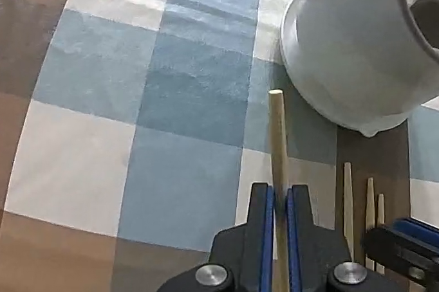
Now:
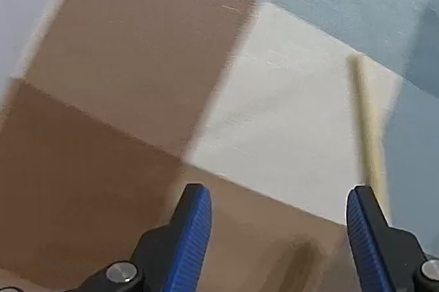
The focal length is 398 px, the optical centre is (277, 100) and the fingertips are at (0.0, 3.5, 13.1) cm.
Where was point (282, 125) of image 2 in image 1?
[55, 177]
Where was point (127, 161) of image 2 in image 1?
out of view
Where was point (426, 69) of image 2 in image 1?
[157, 114]
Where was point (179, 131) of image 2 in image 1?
out of view
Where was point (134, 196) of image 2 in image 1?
out of view
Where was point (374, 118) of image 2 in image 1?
[117, 159]
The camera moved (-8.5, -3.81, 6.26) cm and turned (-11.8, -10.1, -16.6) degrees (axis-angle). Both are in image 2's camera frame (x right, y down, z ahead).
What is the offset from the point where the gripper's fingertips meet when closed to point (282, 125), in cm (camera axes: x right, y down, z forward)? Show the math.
Match in image 1: (55, 177)
Lens distortion: too large to triangulate
Depth ~ 13.8 cm
Right of the camera = (x - centre x) * depth / focal length = (282 - 277) * 13.8 / 398 = 0.2 cm
Down from the camera = (y - centre y) * depth / focal length = (125 - 100) * 13.8 / 398 = 0.9 cm
Offset = (right, down, depth) - fingertips = (0.2, 0.9, 13.8) - (0.0, 3.5, 13.1) = (0.2, -2.6, 0.7) cm
Would the fingertips close on that exact spot? no
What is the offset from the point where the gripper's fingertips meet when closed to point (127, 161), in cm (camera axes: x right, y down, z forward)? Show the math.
Match in image 1: out of view, so can't triangulate
Depth ~ 12.1 cm
Right of the camera ~ -4.8 cm
Down from the camera ~ 2.0 cm
Offset = (right, down, depth) - fingertips = (-4.8, 2.0, 12.1) - (0.0, 3.5, 13.1) = (-4.8, -1.5, -1.0) cm
Would the fingertips close on that exact spot? maybe
